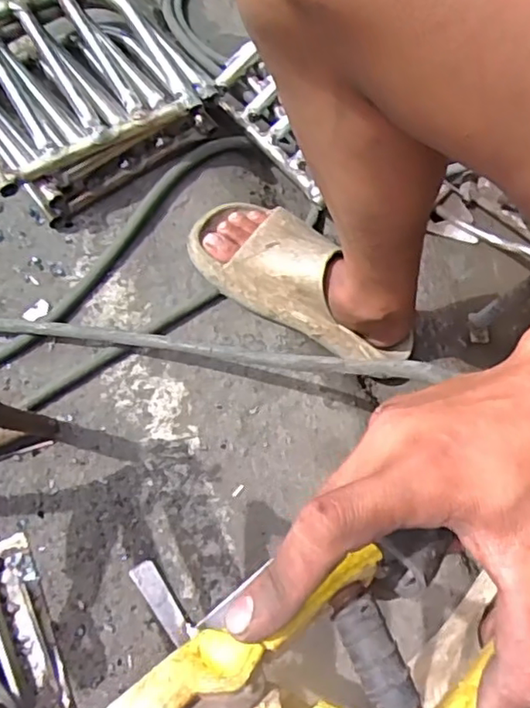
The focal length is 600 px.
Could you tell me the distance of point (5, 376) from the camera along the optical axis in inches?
26.57

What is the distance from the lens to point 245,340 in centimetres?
70.1

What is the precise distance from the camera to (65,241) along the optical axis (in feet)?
2.40

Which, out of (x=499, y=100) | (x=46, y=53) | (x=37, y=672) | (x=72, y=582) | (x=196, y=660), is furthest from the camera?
(x=46, y=53)

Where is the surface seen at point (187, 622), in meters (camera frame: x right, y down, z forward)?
(-0.073, 0.258, 0.591)

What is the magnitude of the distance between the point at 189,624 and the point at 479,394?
0.45 meters

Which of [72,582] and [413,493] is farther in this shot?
[72,582]

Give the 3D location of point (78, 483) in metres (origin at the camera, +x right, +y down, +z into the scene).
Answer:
(-0.191, 0.134, 0.639)

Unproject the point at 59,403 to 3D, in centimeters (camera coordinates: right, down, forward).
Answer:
(-21.9, 5.3, 66.5)

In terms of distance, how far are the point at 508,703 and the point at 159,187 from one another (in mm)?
667

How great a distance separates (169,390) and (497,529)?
0.49m

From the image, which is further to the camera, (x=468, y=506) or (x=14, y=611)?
(x=14, y=611)

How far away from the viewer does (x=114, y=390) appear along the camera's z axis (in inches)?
26.38

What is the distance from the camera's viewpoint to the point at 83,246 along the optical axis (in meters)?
0.73

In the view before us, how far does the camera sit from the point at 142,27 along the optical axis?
0.75 m

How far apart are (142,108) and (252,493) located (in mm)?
456

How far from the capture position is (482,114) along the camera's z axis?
0.956 ft

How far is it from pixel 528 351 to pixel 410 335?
465 mm

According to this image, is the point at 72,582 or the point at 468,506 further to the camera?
the point at 72,582

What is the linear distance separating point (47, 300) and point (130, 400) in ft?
0.52

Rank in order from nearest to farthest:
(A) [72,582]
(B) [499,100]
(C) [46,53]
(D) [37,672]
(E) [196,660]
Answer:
(E) [196,660], (B) [499,100], (D) [37,672], (A) [72,582], (C) [46,53]

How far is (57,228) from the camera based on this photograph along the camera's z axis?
0.73 m

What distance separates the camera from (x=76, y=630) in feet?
1.95
